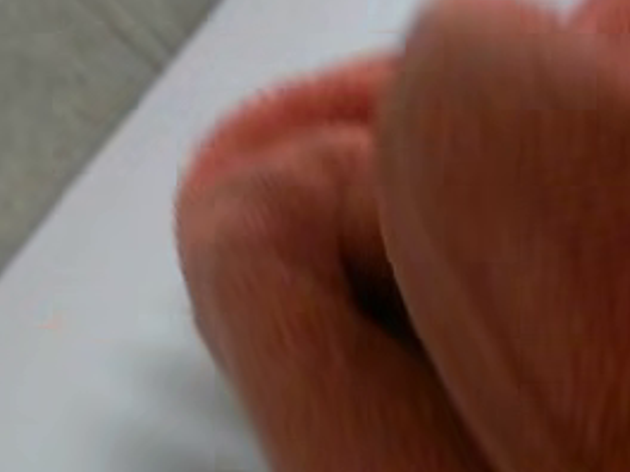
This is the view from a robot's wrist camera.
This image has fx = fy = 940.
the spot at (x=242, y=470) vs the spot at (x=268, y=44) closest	spot at (x=242, y=470)
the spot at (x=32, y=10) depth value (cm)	51
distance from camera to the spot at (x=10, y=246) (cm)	51
